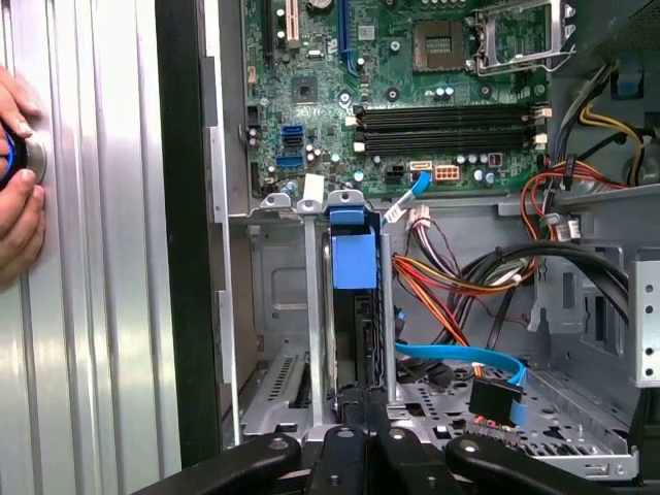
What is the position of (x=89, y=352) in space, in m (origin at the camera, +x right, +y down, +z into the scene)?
(-0.218, 0.090, 0.366)

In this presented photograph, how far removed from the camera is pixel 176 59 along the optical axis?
0.592ft

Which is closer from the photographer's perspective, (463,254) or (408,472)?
(408,472)

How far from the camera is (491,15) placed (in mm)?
320

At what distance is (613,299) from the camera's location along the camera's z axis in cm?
22.9

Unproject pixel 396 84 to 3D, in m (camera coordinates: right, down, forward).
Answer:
(0.054, -0.137, 0.329)

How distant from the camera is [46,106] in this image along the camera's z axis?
1.171 ft

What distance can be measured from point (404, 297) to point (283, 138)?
6.59 inches

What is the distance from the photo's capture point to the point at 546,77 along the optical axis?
1.071 ft

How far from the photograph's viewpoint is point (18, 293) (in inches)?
14.34

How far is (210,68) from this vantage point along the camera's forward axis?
0.609ft

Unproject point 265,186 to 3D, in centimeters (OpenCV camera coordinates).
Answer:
(-5.3, -5.4, 33.5)

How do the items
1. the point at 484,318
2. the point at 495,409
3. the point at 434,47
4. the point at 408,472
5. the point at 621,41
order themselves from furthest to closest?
the point at 484,318 > the point at 434,47 > the point at 621,41 > the point at 495,409 > the point at 408,472

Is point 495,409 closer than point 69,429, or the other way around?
point 495,409

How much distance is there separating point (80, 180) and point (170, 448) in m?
0.25

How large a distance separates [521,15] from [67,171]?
0.41 metres

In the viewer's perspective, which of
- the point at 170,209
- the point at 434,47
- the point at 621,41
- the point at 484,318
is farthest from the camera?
the point at 484,318

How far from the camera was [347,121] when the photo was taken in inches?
12.35

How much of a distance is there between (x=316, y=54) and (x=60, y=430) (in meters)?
0.40

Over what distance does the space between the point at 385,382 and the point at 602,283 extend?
144 mm

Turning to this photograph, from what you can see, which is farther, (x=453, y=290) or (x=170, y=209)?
(x=453, y=290)

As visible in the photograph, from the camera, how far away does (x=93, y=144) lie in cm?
35.7

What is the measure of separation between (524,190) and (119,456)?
16.54 inches
